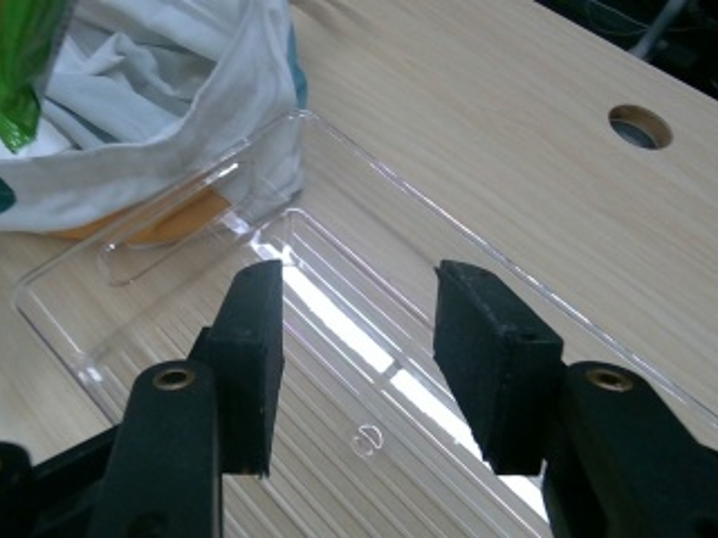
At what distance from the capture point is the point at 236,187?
267 millimetres

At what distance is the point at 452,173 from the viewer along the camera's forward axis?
0.34 meters

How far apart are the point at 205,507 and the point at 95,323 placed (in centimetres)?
23.3

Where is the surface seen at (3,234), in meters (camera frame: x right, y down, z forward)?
(-0.205, -0.020, 0.264)

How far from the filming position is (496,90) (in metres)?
0.39

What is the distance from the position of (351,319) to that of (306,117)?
0.519 feet

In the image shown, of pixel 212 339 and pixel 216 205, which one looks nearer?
pixel 212 339

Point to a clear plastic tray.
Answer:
[326,326]

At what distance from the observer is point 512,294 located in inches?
3.47

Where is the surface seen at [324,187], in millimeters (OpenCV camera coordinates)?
(-23, -53, 316)

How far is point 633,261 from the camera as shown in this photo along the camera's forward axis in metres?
0.32

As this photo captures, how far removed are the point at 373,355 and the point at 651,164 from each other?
263mm

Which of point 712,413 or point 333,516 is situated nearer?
point 333,516

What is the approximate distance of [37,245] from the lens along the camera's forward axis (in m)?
0.26

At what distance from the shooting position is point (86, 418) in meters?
0.22

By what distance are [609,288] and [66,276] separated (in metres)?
0.32

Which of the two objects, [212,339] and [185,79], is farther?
[185,79]

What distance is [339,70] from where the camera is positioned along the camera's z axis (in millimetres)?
377
